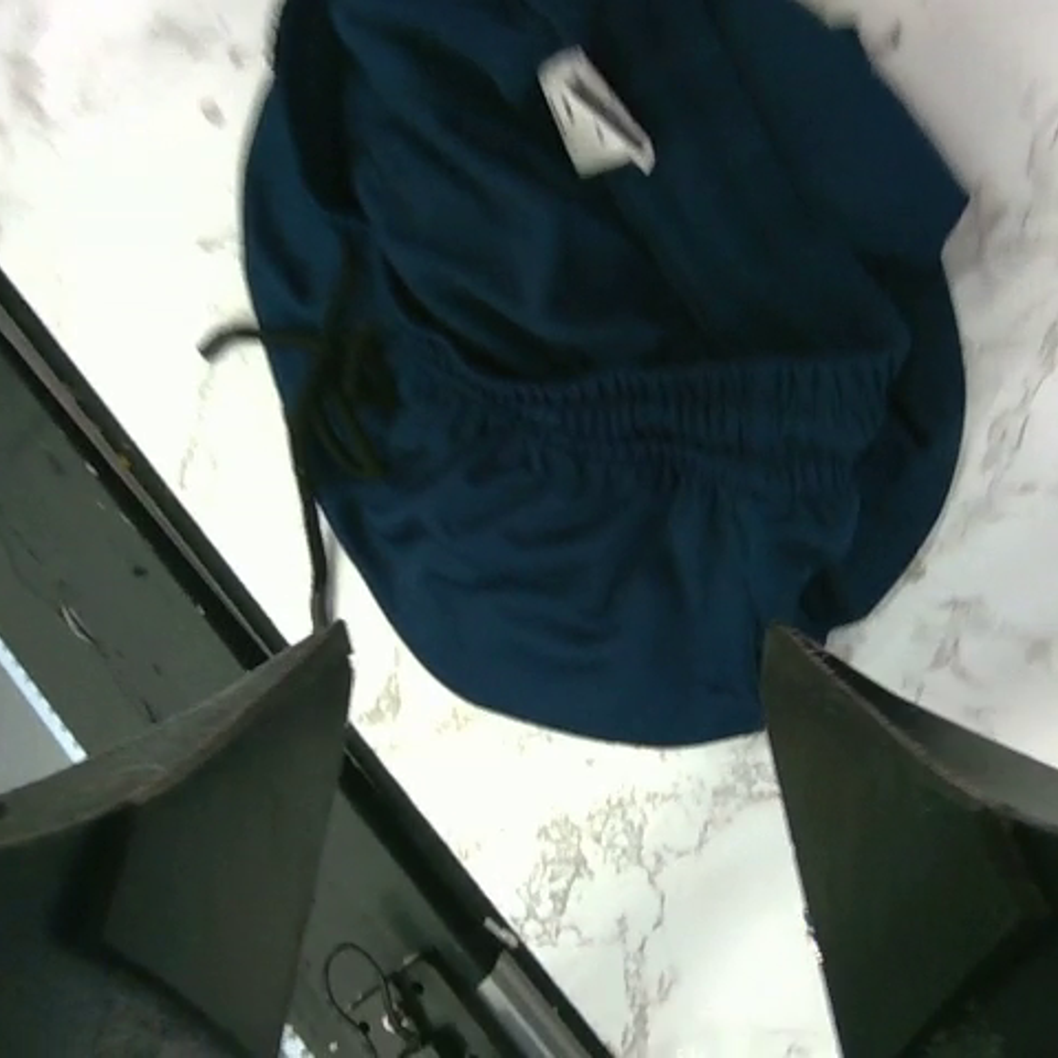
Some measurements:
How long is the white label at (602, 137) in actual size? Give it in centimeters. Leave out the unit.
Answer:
3.4
